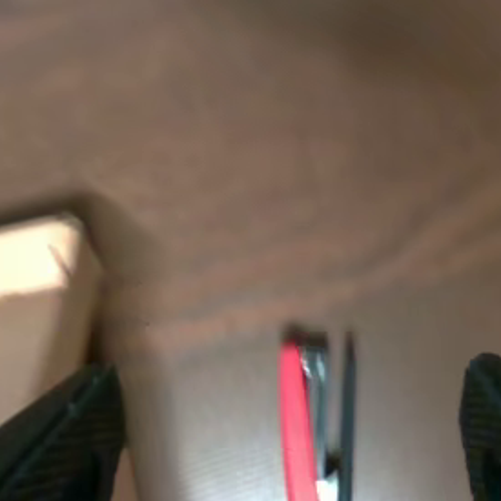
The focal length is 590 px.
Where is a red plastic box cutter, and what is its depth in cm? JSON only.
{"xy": [317, 467], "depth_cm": 32.0}
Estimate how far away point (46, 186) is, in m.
0.35
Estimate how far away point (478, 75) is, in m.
0.35
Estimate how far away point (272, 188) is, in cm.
34.5
